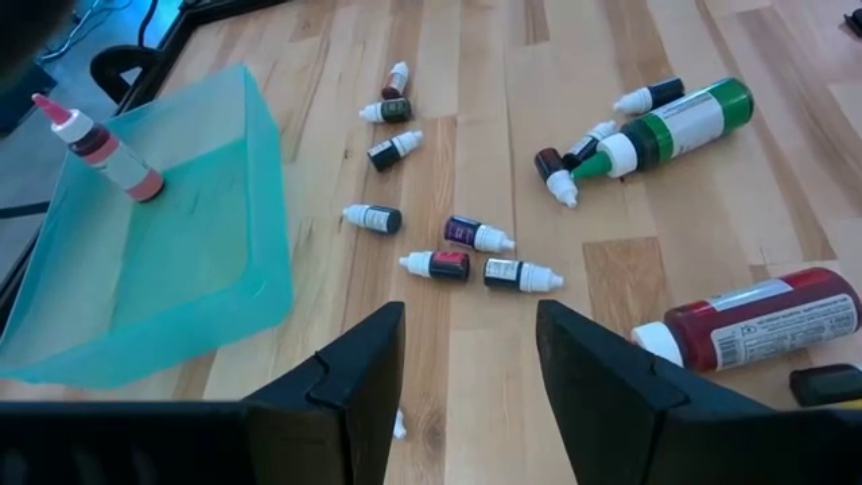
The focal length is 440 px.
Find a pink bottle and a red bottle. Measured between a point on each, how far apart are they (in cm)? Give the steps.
Pink bottle: at (100, 148), depth ≈ 38.2 cm
Red bottle: at (791, 311), depth ≈ 20.3 cm
Offset across the image ≈ 47.9 cm
Depth offset = 38.2 − 20.3 = 17.9 cm
Distance = √(offset across the image² + depth offset²) = √(47.9² + 17.9²) = 51.1 cm
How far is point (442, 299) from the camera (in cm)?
29.3
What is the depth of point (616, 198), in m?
0.299
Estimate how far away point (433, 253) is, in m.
0.294
